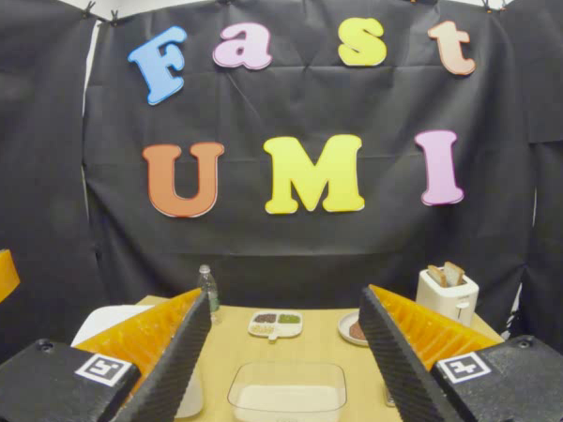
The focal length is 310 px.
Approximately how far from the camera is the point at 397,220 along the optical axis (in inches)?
41.42

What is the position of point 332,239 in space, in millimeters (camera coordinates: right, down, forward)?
(184, 119, 1080)

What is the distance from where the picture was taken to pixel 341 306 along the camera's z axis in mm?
1092

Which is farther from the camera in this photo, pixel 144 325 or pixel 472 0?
pixel 472 0

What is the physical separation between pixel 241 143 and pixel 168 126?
0.300 m

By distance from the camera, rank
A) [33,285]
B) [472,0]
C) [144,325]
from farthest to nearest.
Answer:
[472,0]
[33,285]
[144,325]

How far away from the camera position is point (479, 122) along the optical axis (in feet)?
3.238

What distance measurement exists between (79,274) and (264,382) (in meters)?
0.843

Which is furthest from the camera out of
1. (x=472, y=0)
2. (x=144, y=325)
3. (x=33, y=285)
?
(x=472, y=0)

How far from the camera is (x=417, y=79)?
1009mm

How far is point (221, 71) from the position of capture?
3.406 feet

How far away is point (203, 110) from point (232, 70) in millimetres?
211

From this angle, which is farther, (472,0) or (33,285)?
(472,0)

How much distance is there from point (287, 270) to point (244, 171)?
0.442m

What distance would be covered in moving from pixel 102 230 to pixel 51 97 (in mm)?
642

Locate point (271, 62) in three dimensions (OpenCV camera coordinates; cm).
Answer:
(-3.7, -64.5, 103.6)

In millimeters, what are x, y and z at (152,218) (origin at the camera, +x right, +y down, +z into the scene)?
(-490, 40, 1085)

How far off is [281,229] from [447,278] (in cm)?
60.4

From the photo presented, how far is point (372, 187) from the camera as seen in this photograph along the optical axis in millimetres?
1063

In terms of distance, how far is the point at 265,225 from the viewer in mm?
1099

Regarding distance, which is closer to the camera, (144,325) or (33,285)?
(144,325)

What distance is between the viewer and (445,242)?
40.90 inches

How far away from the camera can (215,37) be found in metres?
1.018
